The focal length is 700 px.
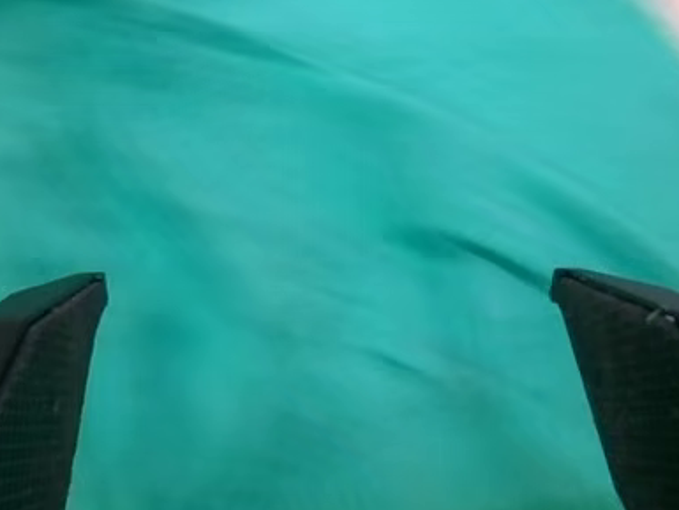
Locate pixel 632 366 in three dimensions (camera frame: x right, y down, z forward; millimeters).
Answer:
(35, 13, 88)

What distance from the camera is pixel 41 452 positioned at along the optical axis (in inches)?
2.91

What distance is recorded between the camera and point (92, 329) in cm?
9.7

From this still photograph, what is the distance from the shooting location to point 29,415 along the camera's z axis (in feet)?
0.231

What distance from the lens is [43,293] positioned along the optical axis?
8.7 centimetres

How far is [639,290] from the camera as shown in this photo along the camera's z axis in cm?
9.2

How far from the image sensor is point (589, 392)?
10.2 centimetres

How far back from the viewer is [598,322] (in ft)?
0.316

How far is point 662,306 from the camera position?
8.4cm

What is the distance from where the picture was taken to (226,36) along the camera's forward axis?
0.222 metres

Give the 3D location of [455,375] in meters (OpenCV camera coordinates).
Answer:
(0.027, 0.028, 0.169)

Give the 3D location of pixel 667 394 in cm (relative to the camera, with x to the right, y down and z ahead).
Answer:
(3.6, 1.5, 8.1)
